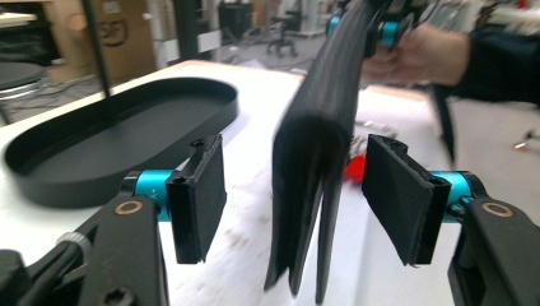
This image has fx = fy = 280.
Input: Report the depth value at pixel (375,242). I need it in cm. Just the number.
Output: 21.7
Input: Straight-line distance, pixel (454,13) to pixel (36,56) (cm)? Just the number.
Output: 357.6
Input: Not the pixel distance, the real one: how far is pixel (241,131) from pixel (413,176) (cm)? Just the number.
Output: 30.0
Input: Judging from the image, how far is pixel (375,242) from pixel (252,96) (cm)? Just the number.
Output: 33.0
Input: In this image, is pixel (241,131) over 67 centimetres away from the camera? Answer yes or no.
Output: no
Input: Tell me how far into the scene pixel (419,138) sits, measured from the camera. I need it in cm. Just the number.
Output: 37.5
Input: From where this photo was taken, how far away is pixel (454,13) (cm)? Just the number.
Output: 251.0
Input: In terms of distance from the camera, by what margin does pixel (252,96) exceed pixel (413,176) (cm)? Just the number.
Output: 40.1
